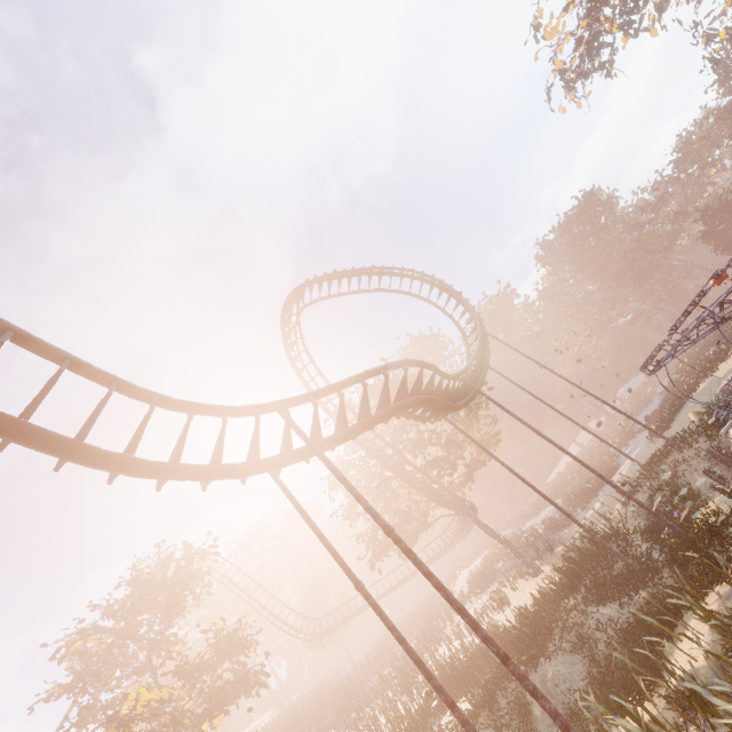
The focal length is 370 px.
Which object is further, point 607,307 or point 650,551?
point 607,307

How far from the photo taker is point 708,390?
23453 millimetres

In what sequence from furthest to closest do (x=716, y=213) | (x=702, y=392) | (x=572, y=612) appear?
1. (x=716, y=213)
2. (x=702, y=392)
3. (x=572, y=612)

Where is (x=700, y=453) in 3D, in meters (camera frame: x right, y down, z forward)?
(14.37, 3.76, 15.72)

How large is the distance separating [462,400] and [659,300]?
267 feet

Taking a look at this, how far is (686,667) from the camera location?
827 cm

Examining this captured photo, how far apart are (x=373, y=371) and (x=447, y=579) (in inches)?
1987

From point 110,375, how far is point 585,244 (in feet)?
236

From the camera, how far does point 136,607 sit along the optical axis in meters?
20.9

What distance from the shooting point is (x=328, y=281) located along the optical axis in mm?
27625

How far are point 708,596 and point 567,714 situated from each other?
5364 mm

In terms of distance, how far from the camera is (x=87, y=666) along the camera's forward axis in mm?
20141

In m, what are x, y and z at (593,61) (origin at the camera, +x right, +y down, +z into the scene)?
(18.84, -25.30, 30.38)

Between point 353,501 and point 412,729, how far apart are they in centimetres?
1236

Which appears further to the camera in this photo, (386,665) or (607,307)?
(607,307)

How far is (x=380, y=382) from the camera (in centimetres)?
3069

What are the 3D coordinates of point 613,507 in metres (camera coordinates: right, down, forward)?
(15.36, 8.76, 22.70)

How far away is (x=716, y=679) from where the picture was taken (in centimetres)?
594

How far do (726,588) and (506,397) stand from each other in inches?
2462

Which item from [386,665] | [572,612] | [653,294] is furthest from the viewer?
[653,294]

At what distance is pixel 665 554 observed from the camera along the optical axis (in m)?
13.6

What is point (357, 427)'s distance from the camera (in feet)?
34.1

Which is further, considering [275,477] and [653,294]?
[653,294]
